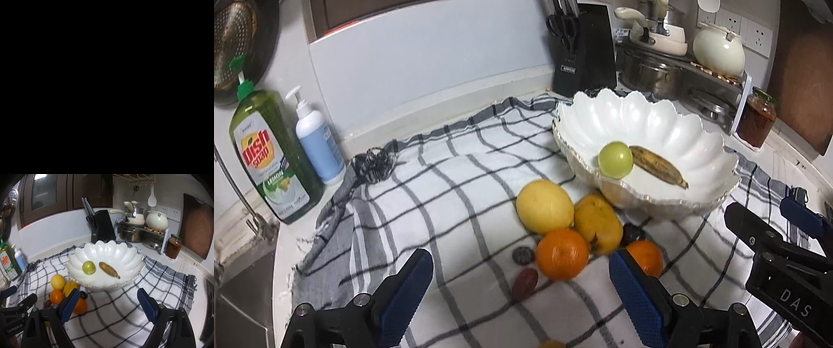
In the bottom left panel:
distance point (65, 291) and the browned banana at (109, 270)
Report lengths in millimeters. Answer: 161 millimeters
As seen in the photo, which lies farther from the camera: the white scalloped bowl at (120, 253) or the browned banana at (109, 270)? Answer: The white scalloped bowl
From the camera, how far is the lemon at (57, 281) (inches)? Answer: 8.7 inches
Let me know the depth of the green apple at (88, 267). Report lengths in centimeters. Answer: 27.8 centimeters
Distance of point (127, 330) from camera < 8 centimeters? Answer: No
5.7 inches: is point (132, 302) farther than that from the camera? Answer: Yes
